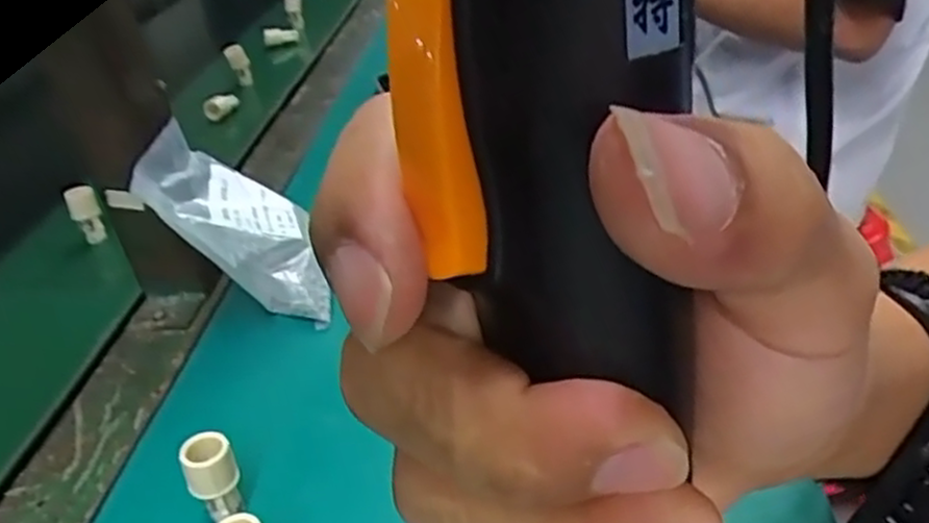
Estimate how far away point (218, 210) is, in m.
0.442
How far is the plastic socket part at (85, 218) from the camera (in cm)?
58.1
